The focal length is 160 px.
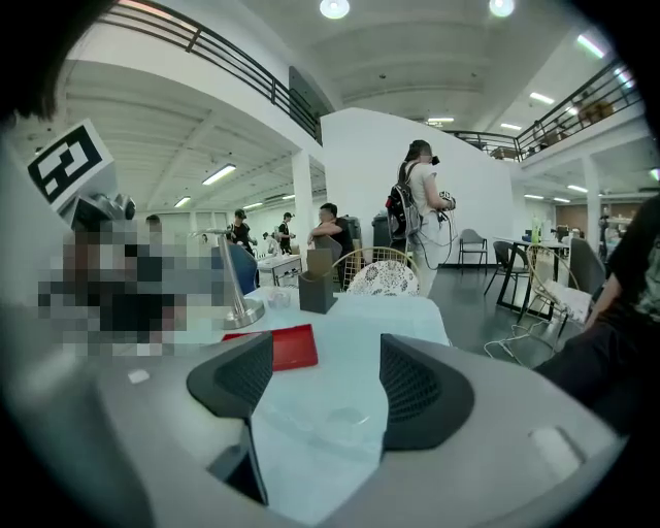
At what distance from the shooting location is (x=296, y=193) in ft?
8.414

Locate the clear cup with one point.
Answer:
[339, 423]

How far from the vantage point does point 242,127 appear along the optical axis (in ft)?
5.725

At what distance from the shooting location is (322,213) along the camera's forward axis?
1842mm

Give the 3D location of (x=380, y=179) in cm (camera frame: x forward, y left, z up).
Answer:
(268.8, -96.7, 152.7)

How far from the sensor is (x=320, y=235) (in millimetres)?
1826

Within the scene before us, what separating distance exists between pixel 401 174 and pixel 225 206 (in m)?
5.391

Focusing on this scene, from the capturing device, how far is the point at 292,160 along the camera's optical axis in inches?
97.81

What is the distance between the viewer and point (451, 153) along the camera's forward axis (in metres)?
2.063

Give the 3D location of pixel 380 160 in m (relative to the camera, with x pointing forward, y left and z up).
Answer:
(2.617, -0.979, 1.922)

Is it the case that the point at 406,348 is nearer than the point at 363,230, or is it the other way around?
the point at 406,348

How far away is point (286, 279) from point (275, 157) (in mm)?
2652

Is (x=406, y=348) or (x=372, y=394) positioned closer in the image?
(x=406, y=348)

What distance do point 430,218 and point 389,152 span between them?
237.4 centimetres

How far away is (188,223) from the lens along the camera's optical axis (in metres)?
3.967

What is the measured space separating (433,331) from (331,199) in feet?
10.549

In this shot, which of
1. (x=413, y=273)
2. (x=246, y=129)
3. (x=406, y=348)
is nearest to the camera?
(x=406, y=348)

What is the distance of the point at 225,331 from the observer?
32.6 centimetres
